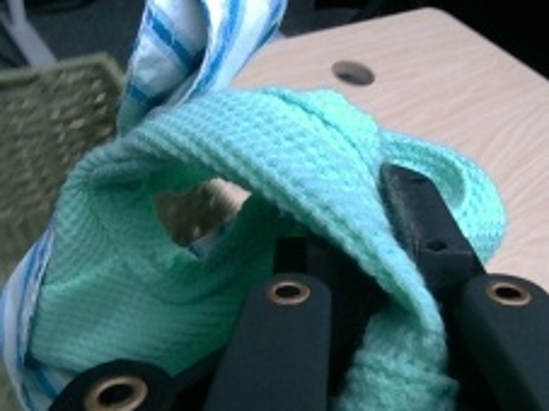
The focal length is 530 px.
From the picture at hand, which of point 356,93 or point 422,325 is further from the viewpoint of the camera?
point 356,93

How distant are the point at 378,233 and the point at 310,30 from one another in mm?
1898

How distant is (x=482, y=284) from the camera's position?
0.241ft

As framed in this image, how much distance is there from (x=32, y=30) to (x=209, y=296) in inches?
67.26

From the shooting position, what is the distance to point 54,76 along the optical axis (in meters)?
0.307

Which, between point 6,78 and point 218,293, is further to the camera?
point 6,78

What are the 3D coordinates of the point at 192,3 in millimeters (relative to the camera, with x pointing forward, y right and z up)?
(129, -20, 50)

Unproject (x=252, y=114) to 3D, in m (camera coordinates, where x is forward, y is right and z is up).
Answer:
(0.093, -0.004, 0.016)

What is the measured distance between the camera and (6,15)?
164.1 centimetres

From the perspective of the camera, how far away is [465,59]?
63.8cm

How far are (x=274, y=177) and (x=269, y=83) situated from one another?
46.0 cm

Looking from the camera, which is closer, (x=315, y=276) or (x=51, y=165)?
(x=315, y=276)

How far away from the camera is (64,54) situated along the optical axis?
161.7cm

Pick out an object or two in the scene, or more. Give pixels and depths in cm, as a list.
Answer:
- green cloth [291,189]: 8.5 cm

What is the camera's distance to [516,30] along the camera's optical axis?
129.3 centimetres

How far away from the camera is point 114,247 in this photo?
13.3 cm

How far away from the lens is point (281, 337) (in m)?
0.064

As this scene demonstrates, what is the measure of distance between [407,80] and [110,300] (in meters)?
0.516
